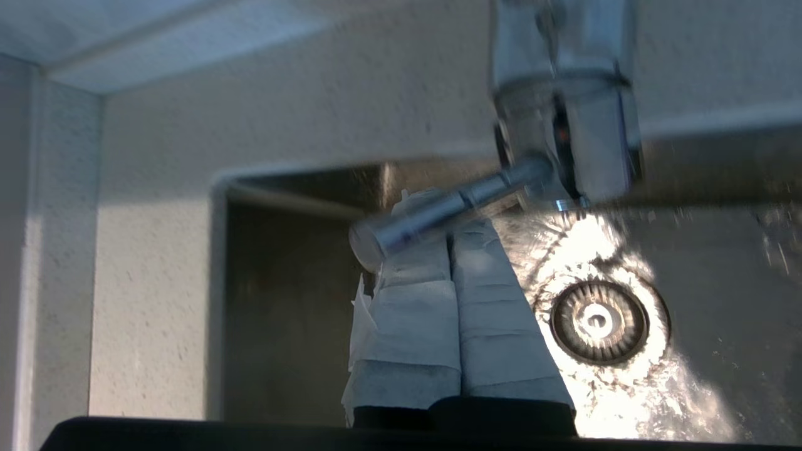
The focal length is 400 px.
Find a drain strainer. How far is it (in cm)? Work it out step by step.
Pixel: (599, 323)
Endpoints: (599, 280), (599, 364)
Size in the image = 364 - 280 = 84 px
Actual size ~ 7.9 cm
Depth = focal length * actual size / size in the image = 400 * 7.9 / 84 = 37.6 cm
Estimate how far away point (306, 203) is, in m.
0.357
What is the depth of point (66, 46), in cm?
28.7
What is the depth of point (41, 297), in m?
0.327
